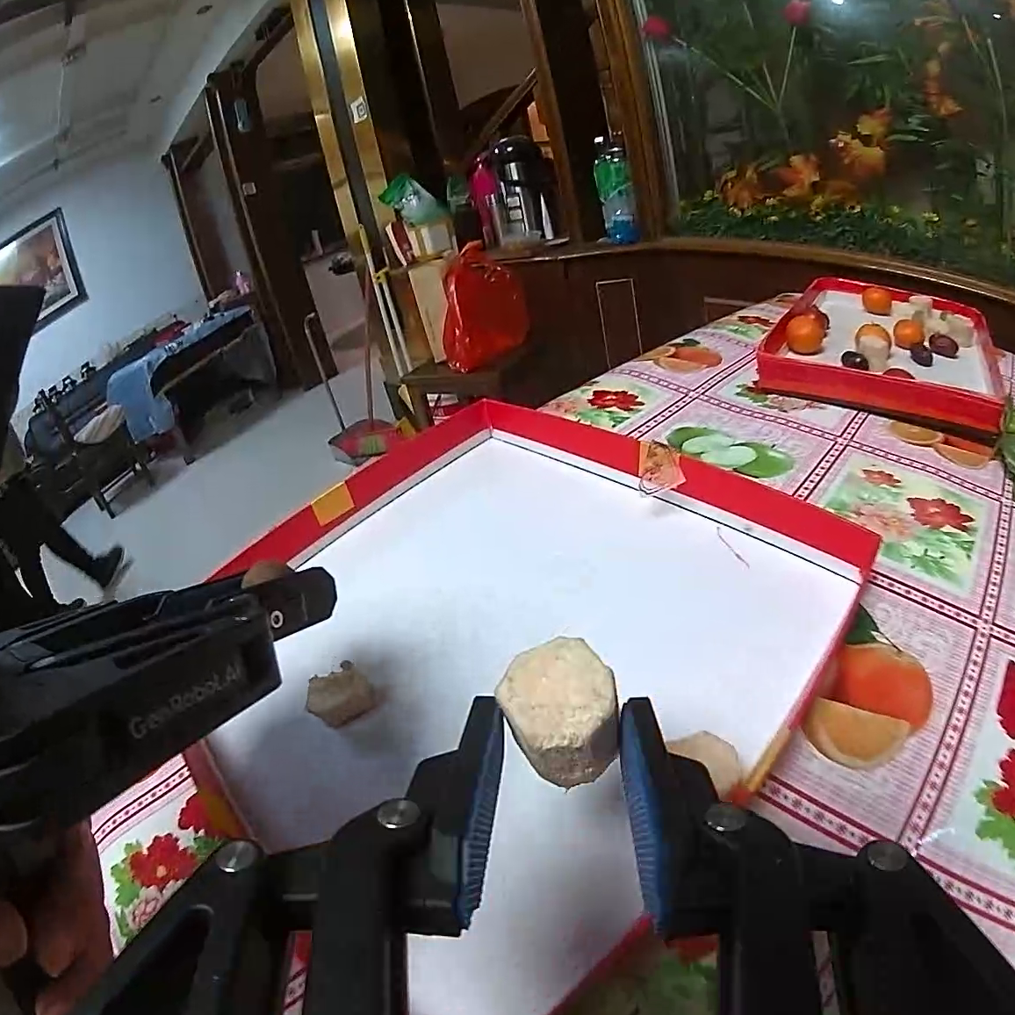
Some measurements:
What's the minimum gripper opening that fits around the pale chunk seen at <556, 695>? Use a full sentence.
A grasp on the pale chunk seen at <556, 695> requires a jaw opening of about 2.4 centimeters.

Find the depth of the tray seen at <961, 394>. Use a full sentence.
The distance between the lens and the tray seen at <961, 394> is 27.9 centimeters.

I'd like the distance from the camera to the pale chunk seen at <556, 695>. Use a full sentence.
The z-distance from the camera to the pale chunk seen at <556, 695> is 11.1 centimeters.

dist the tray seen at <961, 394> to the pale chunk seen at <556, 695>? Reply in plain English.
Straight-line distance, the tray seen at <961, 394> to the pale chunk seen at <556, 695>: 35.8 centimeters.

